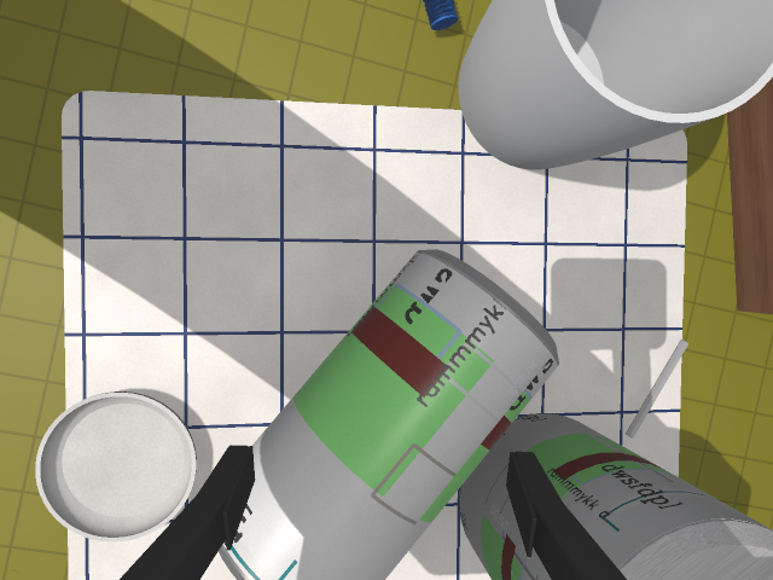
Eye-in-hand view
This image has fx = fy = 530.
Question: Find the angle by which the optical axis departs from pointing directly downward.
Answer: 9 deg

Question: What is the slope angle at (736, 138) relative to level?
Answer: 90 deg

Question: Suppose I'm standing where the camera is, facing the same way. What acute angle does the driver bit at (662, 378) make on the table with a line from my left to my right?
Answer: 58 deg

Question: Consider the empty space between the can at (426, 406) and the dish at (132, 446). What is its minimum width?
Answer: 1.5 centimetres

